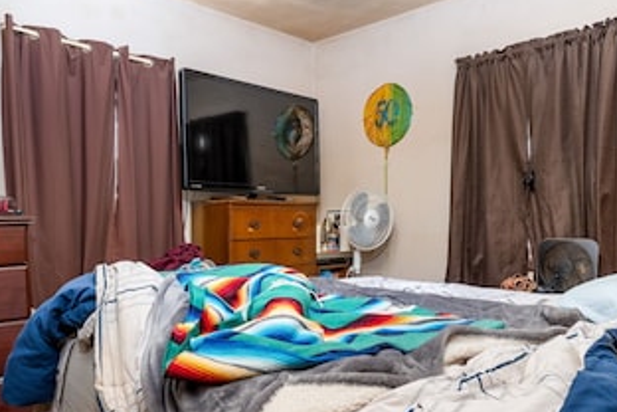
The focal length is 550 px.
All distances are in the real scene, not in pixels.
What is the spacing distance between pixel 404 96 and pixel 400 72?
178mm

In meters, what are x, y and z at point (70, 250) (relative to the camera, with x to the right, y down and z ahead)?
(-1.31, 0.26, 3.05)

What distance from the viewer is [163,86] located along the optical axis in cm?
348

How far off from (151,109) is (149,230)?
2.41ft

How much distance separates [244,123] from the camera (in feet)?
12.5

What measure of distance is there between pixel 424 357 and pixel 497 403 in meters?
0.25

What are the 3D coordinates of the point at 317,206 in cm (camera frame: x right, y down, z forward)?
(8, 2, 448)

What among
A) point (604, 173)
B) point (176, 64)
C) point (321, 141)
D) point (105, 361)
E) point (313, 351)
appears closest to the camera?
point (313, 351)

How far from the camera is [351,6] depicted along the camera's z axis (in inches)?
152

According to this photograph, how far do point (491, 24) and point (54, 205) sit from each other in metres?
2.82

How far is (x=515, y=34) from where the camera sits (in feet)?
11.2

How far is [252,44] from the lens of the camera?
414 cm

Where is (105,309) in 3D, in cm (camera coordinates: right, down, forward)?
(-49, 26, 132)

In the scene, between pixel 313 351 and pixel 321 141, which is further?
pixel 321 141

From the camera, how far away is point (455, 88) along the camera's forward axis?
3.62 m

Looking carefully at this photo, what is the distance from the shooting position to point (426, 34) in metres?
3.84

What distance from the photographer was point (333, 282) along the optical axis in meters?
2.06

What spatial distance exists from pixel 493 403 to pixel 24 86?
2906 mm

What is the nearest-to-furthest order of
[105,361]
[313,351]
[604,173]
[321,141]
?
[313,351]
[105,361]
[604,173]
[321,141]

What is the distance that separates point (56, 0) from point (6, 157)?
94cm

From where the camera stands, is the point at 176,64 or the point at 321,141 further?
the point at 321,141

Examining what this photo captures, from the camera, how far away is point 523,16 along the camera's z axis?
11.1 feet
